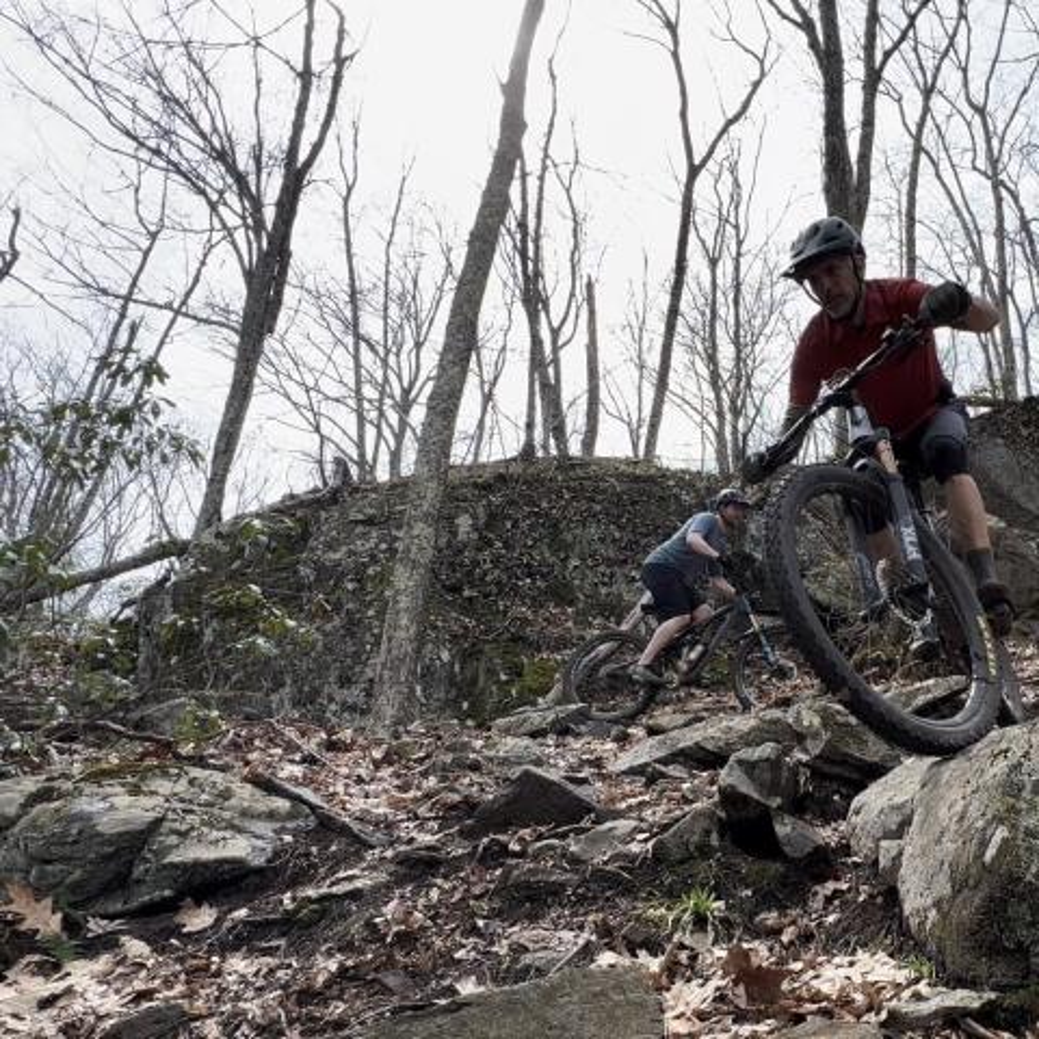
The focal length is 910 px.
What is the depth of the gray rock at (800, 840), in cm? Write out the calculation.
Opposite edges: (773, 816), (829, 851)
Real size ~ 25.7 cm
Size in pixels = sqrt((829 - 773)**2 + (851 - 816)**2) = 66 px
Distance = focal length * real size / size in pixels = 910 * 25.7 / 66 = 354.3 cm
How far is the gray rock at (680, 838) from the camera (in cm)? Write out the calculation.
Opposite edges: (653, 861), (717, 812)
Real size ~ 32.9 cm
Size in pixels = sqrt((717 - 653)**2 + (861 - 812)**2) = 81 px
Distance = focal length * real size / size in pixels = 910 * 32.9 / 81 = 369.6 cm
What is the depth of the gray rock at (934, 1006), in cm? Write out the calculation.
Opposite edges: (882, 1020), (998, 996)
Real size ~ 30.6 cm
Size in pixels = sqrt((998 - 882)**2 + (1020 - 996)**2) = 118 px
Distance = focal length * real size / size in pixels = 910 * 30.6 / 118 = 236.0 cm
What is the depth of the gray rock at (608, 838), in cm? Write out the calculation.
Opposite edges: (571, 859), (638, 821)
Real size ~ 33.7 cm
Size in pixels = sqrt((638 - 571)**2 + (859 - 821)**2) = 77 px
Distance = focal length * real size / size in pixels = 910 * 33.7 / 77 = 398.3 cm
